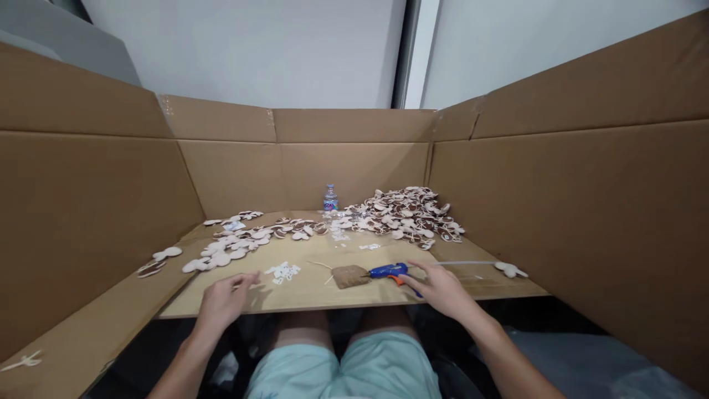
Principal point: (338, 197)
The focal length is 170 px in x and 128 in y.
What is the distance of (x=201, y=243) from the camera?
0.592 meters

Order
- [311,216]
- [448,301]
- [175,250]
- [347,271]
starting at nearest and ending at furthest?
[448,301]
[347,271]
[175,250]
[311,216]

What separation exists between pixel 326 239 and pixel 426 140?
0.752m

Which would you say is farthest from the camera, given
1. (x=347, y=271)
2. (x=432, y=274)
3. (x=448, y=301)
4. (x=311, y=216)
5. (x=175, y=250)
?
(x=311, y=216)

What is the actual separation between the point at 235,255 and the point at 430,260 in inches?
22.60

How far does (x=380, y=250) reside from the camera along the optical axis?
0.558 metres

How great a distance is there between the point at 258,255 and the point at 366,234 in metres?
0.373

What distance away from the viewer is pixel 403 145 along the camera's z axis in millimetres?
830

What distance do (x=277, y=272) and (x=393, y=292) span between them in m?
0.292

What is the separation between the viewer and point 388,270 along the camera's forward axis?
0.429 m

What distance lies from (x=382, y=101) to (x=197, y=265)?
117.3 centimetres

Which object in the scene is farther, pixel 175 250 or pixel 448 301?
pixel 175 250

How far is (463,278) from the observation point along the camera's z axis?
0.433m

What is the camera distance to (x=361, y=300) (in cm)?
37.8

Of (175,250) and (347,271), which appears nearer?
(347,271)

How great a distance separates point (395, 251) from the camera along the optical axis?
1.816 ft

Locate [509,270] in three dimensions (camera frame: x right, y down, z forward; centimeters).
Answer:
(43.2, 24.4, 43.9)

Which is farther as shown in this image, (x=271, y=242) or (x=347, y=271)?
(x=271, y=242)

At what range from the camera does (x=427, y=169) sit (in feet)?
2.834

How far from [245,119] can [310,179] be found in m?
0.423

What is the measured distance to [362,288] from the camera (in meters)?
0.404

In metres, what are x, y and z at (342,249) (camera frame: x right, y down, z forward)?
(0.014, 0.223, 0.562)

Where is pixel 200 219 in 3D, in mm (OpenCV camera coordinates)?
(-579, 122, 732)
